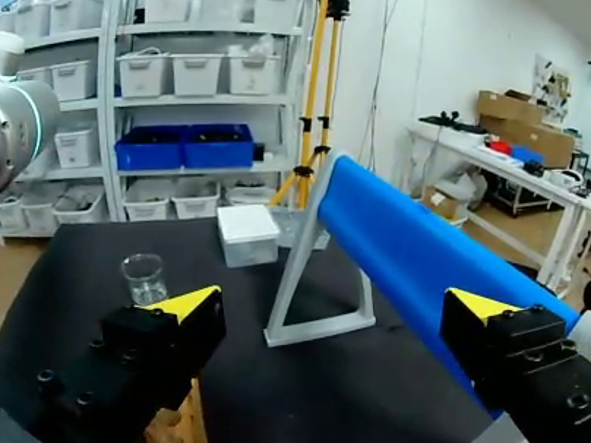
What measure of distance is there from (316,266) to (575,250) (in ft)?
9.249

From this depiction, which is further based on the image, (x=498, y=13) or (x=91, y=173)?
(x=498, y=13)

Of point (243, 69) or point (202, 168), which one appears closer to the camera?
point (243, 69)

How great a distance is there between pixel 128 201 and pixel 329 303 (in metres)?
1.768

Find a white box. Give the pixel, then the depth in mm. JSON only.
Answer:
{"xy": [249, 234], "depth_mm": 555}

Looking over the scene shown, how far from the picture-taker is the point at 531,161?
4.584ft

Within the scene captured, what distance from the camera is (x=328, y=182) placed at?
0.317 metres

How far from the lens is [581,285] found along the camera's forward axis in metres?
1.539

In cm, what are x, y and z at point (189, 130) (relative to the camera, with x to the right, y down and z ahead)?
(-77.7, -62.7, 206.5)

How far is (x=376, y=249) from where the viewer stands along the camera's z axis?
228 millimetres

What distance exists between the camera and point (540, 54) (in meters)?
2.633

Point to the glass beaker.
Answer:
(142, 275)

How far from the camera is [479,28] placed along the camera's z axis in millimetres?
2304

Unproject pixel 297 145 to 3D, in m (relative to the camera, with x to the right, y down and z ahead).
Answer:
(0.009, -0.464, 1.852)

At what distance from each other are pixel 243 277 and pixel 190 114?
1.909 m

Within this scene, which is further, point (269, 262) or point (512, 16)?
point (512, 16)

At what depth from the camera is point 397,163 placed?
2752mm

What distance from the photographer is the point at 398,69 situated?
2332 millimetres

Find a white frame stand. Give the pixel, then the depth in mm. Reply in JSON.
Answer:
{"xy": [322, 288], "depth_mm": 530}

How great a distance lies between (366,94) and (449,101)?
38.62 inches
